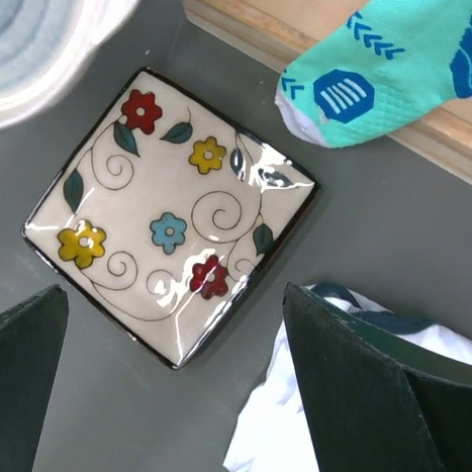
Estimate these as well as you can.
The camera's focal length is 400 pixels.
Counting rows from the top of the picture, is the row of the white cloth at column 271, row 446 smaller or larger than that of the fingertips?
Larger.
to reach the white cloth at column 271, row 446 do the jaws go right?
Yes.
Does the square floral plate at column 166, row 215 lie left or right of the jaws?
Left.
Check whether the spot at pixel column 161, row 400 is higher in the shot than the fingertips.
No.
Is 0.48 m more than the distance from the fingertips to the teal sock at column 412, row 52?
Yes.
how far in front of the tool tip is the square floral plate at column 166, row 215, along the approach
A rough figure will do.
0.18 m.
